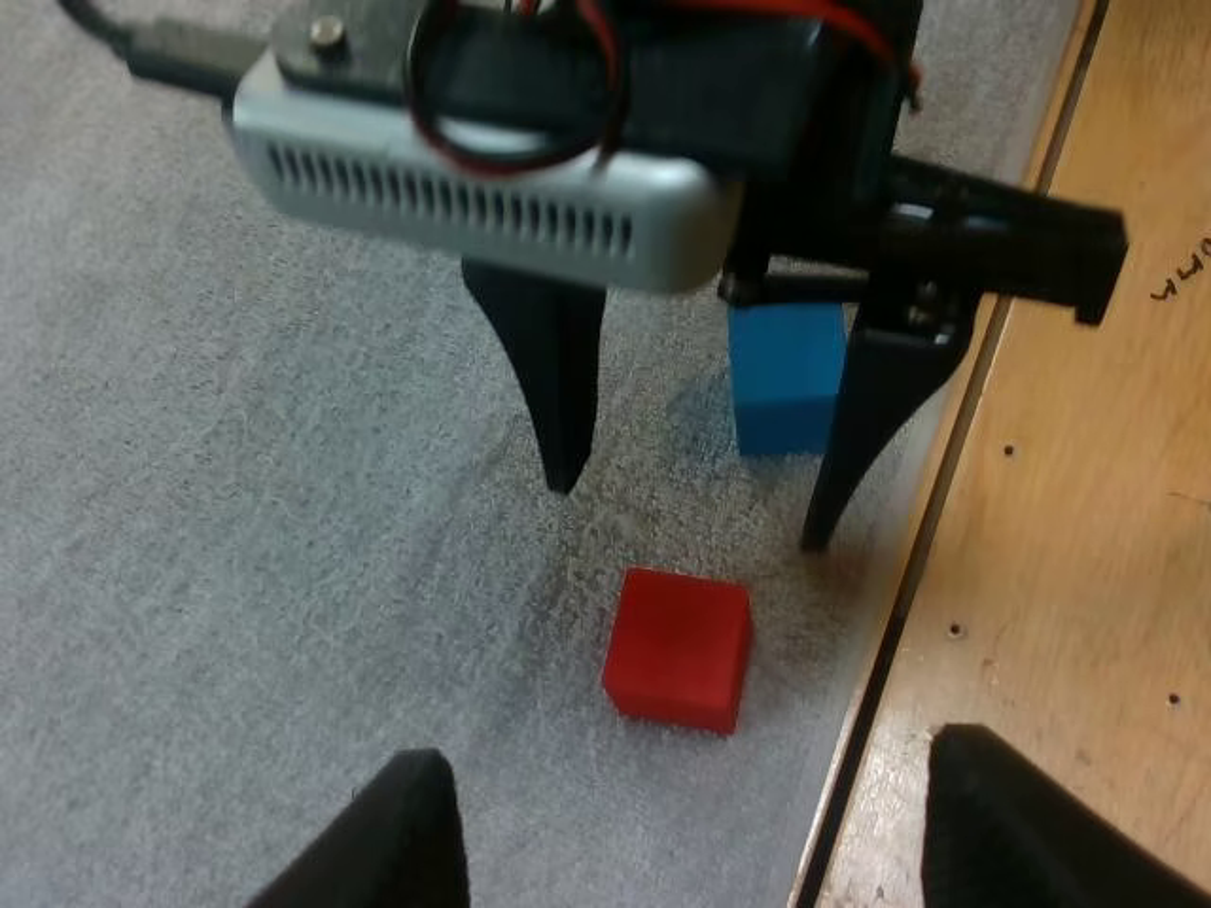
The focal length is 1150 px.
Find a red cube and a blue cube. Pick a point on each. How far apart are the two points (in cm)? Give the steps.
Red cube: at (680, 649), depth ~ 35.2 cm
Blue cube: at (786, 375), depth ~ 38.6 cm
Gap across the image ~ 9.4 cm
Depth gap = 38.6 - 35.2 = 3.4 cm
Total distance = sqrt(gap across the image**2 + depth gap**2) = sqrt(9.4**2 + 3.4**2) = 10.0 cm
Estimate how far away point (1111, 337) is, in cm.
41.9
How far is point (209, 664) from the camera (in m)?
0.417
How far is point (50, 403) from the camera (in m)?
0.474
